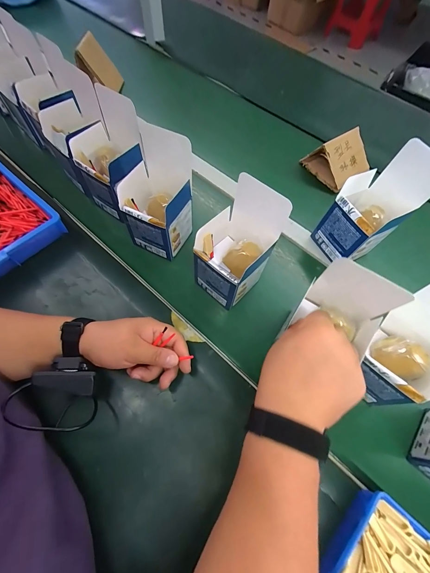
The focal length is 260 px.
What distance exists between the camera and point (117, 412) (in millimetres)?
358

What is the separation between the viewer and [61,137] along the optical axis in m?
0.46

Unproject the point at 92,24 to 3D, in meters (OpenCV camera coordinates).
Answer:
(-0.395, -0.850, 0.843)

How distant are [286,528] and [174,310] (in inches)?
11.59

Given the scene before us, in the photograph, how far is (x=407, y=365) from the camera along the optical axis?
0.32 meters

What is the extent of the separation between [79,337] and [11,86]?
1.695 feet

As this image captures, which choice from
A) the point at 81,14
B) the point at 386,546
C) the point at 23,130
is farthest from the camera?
the point at 81,14

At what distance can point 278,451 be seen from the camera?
8.47 inches

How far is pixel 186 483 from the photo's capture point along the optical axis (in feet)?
1.10

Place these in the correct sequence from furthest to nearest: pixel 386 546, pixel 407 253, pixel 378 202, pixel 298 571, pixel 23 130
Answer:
pixel 407 253, pixel 23 130, pixel 378 202, pixel 386 546, pixel 298 571

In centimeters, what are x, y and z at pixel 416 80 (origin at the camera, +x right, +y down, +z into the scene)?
(140.4, -143.3, 181.2)

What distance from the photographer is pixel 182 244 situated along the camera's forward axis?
0.48 m

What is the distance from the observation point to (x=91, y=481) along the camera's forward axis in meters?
0.33

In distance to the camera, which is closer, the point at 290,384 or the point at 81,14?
the point at 290,384

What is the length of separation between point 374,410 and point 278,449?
293 mm

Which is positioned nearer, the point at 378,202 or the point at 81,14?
the point at 378,202

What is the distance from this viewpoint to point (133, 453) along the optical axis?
347 mm

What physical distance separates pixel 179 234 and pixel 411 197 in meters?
0.37

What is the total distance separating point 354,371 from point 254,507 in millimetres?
141

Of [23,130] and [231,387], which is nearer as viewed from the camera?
[231,387]

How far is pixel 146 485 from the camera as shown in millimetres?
334

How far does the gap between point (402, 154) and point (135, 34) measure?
34.52 inches

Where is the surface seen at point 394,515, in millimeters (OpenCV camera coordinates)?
(198, 253, 288)
